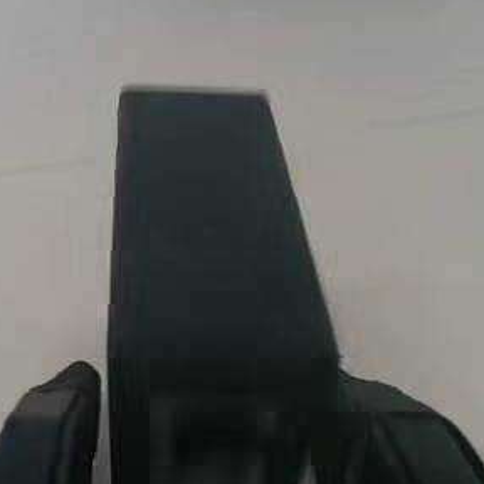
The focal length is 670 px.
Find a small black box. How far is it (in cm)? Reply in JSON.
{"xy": [222, 348], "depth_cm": 7.5}
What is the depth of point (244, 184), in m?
0.10
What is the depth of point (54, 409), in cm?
8.5
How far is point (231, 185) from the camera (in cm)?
9.4
